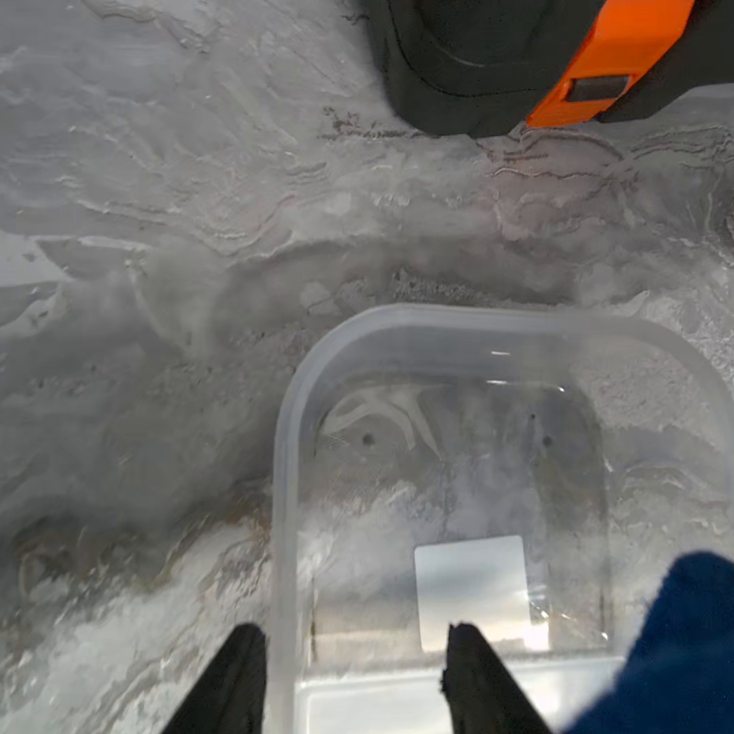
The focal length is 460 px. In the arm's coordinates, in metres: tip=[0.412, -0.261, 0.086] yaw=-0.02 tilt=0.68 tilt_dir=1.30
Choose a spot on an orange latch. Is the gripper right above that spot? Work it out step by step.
Orange latch: at (638, 30)
Spot straight below the gripper: (321, 584)
Offset right in the picture ~ 0.097 m
Offset up in the picture ~ 0.170 m
Picture right, in the arm's axes = (cos(yaw), sin(yaw)) = (cos(-0.02), sin(-0.02)) = (1.000, -0.020)
Picture up, in the arm's axes = (-sin(yaw), cos(yaw)) = (0.020, 1.000)
Move = offset right * picture right + offset up * picture up = 0.097 * (1.000, -0.020) + 0.170 * (0.020, 1.000) = (0.100, 0.168) m
New position = tip + move = (0.412, -0.261) + (0.100, 0.168) = (0.512, -0.093) m
Length of the move = sqrt(0.100**2 + 0.168**2) = 0.196 m
Lined up (within 0.02 m)? 0.196 >= 0.02, so no
